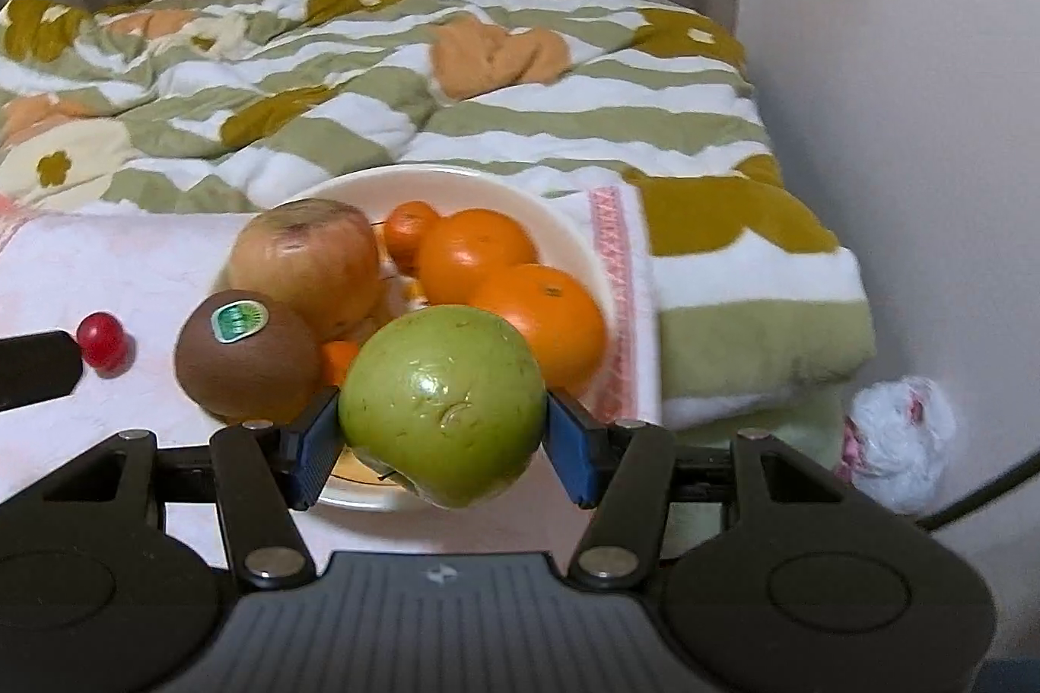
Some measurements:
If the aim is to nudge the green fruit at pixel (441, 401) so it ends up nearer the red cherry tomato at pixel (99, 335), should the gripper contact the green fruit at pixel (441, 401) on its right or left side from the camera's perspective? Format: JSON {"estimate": "right"}
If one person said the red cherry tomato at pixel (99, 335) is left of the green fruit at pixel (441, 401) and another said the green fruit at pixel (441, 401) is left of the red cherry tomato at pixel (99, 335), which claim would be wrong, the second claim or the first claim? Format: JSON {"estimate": "the second claim"}
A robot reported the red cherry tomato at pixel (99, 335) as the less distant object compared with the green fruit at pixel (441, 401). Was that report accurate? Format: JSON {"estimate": "no"}
